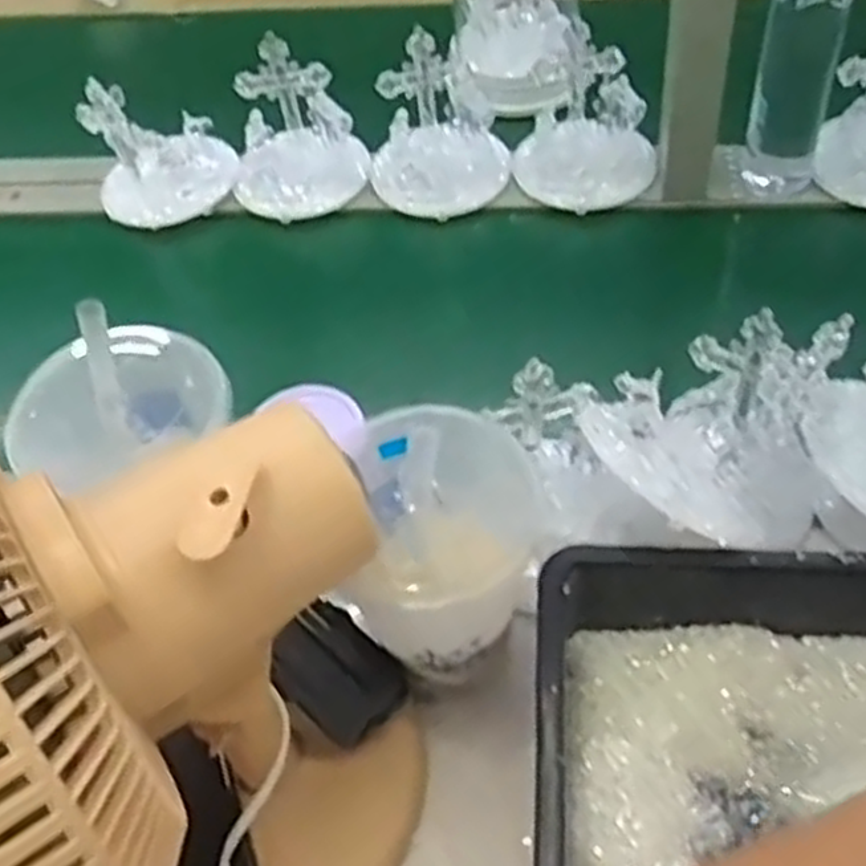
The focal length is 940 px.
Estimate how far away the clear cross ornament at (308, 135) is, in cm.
85.5
